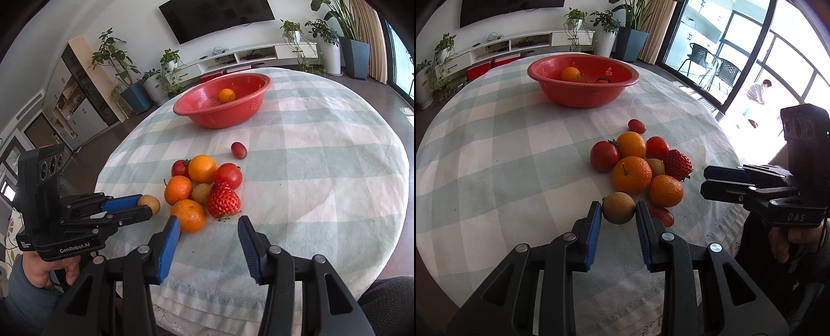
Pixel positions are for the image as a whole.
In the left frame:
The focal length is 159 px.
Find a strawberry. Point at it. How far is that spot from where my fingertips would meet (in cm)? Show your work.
Where the fingertips would meet: pixel (208, 223), depth ≈ 12.9 cm
Strawberry: pixel (223, 200), depth ≈ 14.6 cm
Ahead = object depth - fingertip depth = 14.6 - 12.9 = 1.7 cm
Right of the fingertips ≈ 1.4 cm
Down from the fingertips ≈ -1.7 cm
Straight-line distance = √(ahead² + right² + down²) = √(1.7² + 1.4² + (-1.7)²) = 2.8 cm
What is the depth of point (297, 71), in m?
0.357
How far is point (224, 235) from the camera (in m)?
0.155
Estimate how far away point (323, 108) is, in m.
0.213
